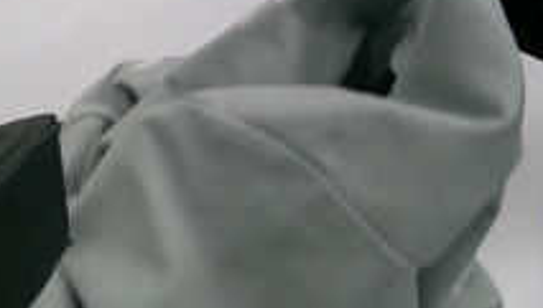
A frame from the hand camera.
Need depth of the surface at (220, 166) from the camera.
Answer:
0.186 m
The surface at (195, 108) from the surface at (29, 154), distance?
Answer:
0.110 m
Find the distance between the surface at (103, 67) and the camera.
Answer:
0.382 m
